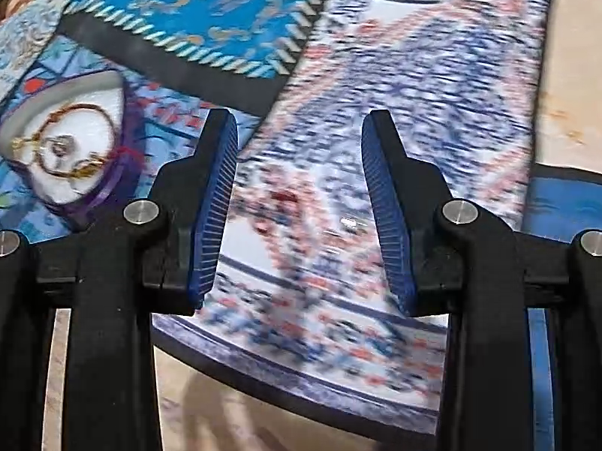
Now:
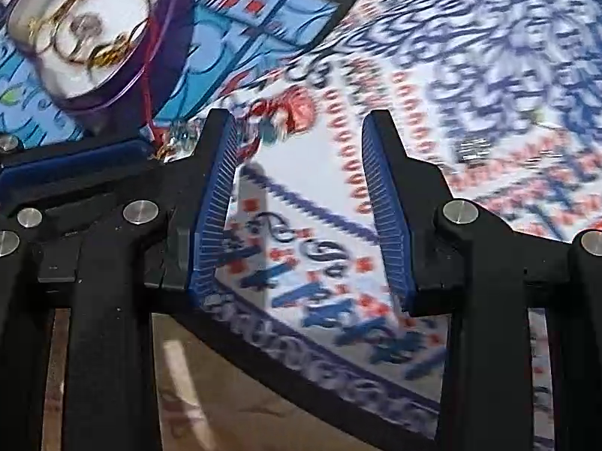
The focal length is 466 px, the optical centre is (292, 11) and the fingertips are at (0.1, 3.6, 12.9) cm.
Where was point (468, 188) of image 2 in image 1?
[353, 248]
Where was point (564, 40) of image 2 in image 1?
[422, 138]
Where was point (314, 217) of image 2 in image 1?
[247, 274]
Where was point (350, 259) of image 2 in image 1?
[275, 301]
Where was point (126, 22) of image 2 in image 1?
[95, 141]
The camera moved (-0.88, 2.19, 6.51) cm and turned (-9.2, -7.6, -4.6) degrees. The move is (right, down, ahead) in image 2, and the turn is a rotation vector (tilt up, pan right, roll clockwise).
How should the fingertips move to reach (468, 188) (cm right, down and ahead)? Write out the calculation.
Same point in image 1: (353, 248)
Lens distortion: too large to triangulate
Estimated depth ≈ 12.5 cm
Right of the camera ≈ 5.2 cm
Down from the camera ≈ 5.3 cm
From the fingertips = (right, down, depth) - fingertips = (5.2, 5.3, 12.5) - (0.1, 3.6, 12.9) = (5.1, 1.7, -0.4) cm
Between the fingers? no
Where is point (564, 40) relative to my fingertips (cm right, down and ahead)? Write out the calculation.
Same point in image 1: (422, 138)
Lens distortion: too large to triangulate
Estimated depth ≈ 14.2 cm
Right of the camera ≈ 9.4 cm
Down from the camera ≈ 1.0 cm
From the fingertips = (right, down, depth) - fingertips = (9.4, 1.0, 14.2) - (0.1, 3.6, 12.9) = (9.3, -2.6, 1.3) cm
Between the fingers? no
